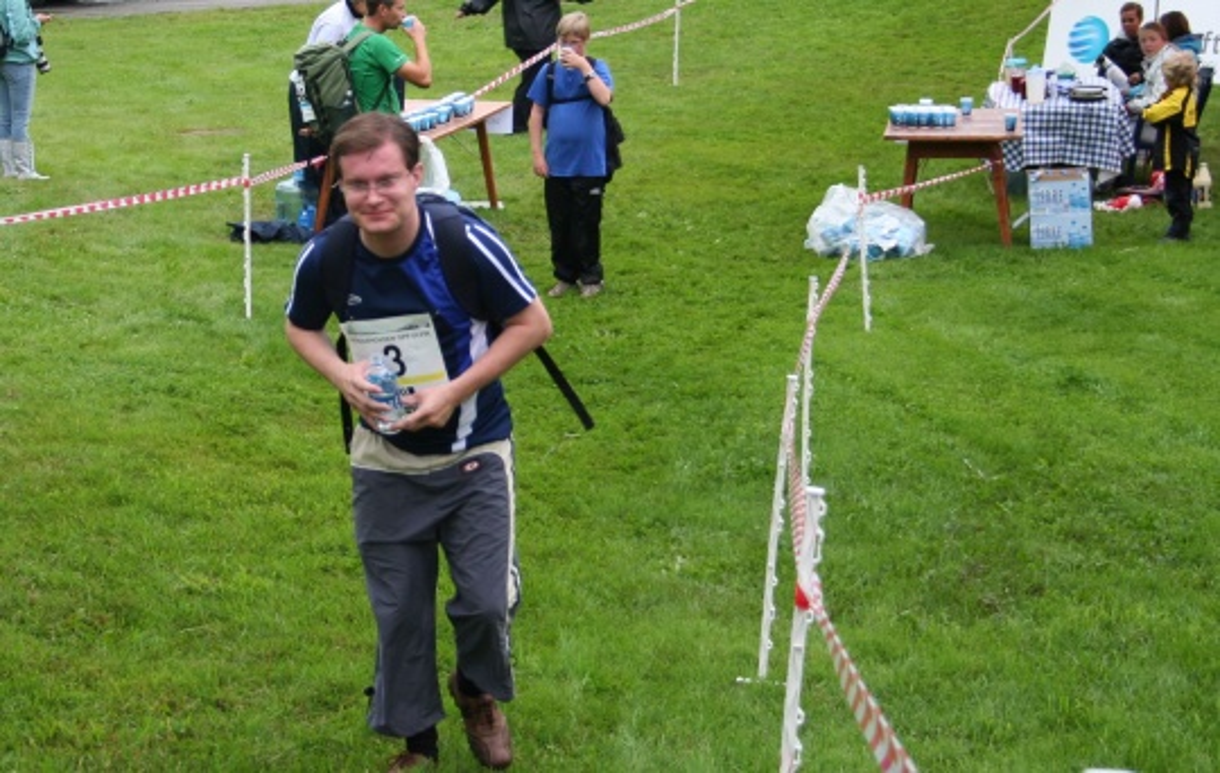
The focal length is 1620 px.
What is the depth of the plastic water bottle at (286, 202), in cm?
1277.0
